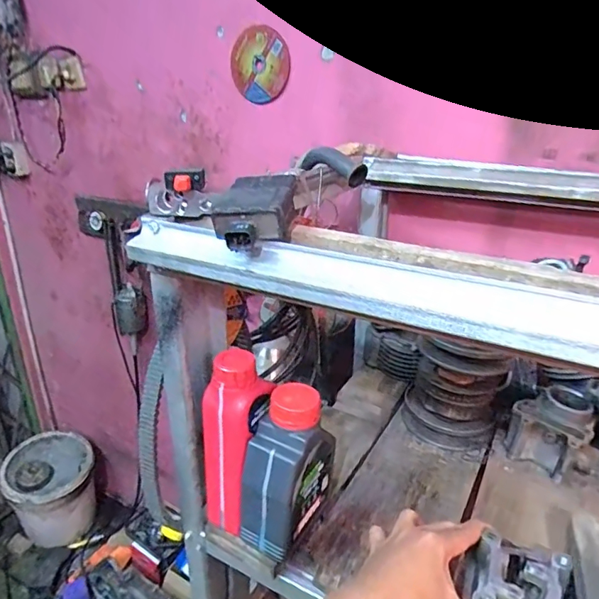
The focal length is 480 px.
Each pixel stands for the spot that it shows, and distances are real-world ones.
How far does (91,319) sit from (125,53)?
76.2 centimetres

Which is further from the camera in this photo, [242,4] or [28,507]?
[28,507]

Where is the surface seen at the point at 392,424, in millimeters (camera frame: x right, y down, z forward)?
(149, 202, 775)

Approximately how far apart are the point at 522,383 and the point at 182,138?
34.99 inches

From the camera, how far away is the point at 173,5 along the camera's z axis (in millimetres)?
962

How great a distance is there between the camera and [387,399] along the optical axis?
0.832 m

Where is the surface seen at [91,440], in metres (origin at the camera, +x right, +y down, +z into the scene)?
(-0.769, 0.522, 1.785)

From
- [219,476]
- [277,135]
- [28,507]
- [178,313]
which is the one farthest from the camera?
[28,507]

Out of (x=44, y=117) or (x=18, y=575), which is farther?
(x=18, y=575)

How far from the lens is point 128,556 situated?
1.651 metres

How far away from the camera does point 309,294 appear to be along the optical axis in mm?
362

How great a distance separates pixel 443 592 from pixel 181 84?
3.418 feet

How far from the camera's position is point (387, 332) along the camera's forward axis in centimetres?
89.2

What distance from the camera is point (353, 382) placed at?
2.890 ft

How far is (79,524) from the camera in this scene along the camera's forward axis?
1741mm

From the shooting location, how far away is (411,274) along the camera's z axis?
1.143 ft

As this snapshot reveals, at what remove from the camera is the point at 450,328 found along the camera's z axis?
31.8cm

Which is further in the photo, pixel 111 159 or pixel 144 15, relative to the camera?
pixel 111 159

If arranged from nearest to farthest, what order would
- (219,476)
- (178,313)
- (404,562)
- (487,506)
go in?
1. (404,562)
2. (178,313)
3. (219,476)
4. (487,506)

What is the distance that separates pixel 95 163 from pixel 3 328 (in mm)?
743

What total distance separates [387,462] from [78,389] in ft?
4.577

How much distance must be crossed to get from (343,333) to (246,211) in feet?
2.250

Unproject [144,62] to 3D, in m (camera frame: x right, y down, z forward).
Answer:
(-0.344, -0.526, 1.068)
